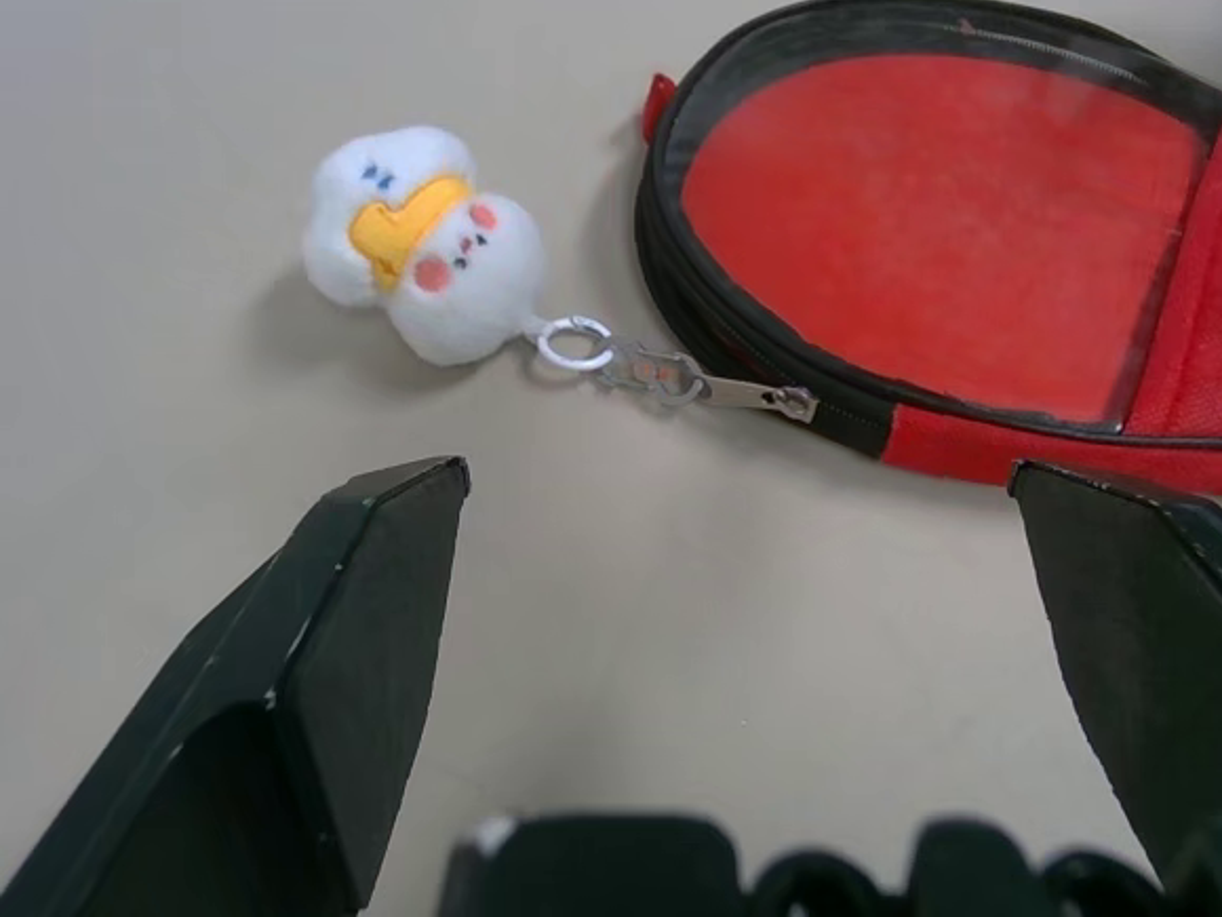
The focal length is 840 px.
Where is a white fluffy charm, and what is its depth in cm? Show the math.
Position in the image: (405, 237)
Endpoints: (333, 154), (504, 340)
Size in pixels = √((504 − 333)² + (340 − 154)²) = 253 px
Actual size ≈ 6.1 cm
Distance from the camera = focal length × actual size ÷ size in pixels = 840 × 6.1 ÷ 253 = 20.3 cm
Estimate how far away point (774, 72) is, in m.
0.261
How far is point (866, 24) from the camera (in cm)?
27.1
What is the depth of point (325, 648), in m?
0.063
